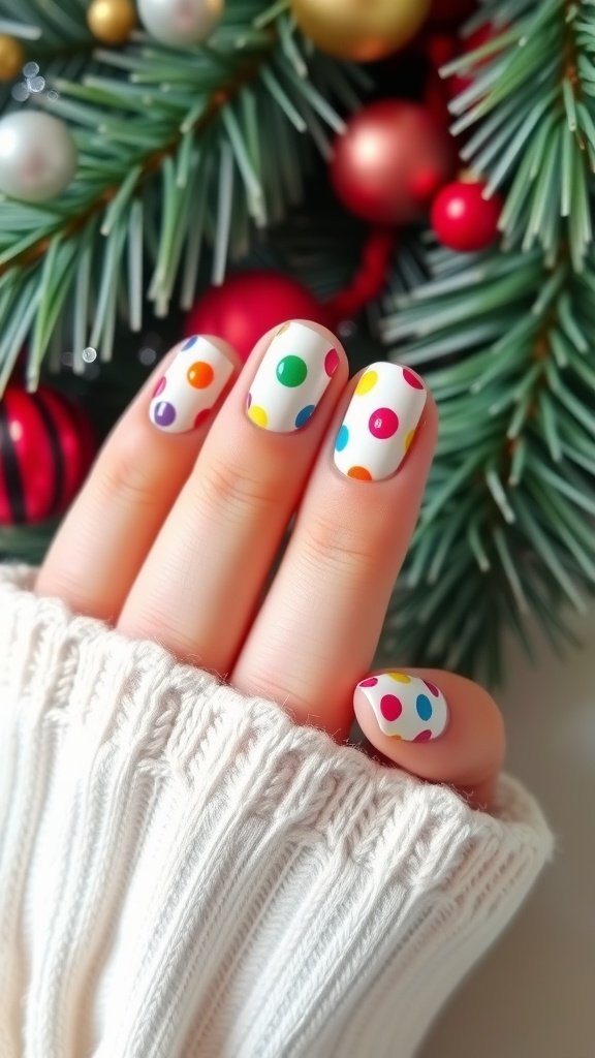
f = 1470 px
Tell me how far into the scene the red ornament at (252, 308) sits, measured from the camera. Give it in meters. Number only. 0.559
